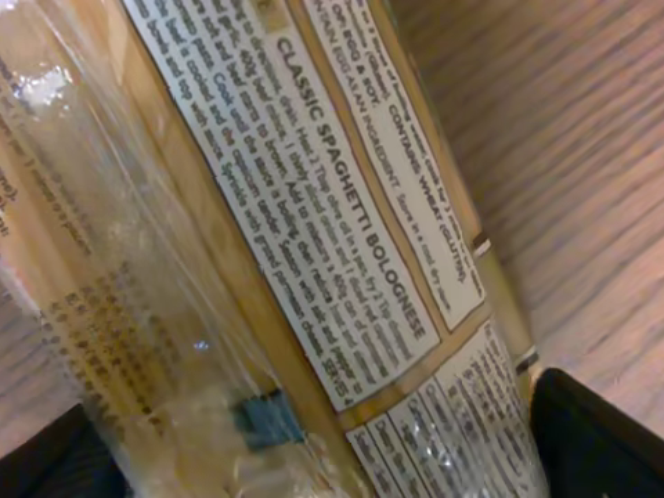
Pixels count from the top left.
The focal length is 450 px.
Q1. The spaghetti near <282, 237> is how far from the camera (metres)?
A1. 0.062 m

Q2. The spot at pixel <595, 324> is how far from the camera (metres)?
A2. 0.102 m

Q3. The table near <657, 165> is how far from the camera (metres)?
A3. 0.096 m

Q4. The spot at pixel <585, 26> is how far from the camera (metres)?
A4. 0.091 m

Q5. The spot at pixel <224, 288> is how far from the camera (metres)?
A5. 0.063 m

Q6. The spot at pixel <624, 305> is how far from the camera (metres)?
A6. 0.101 m

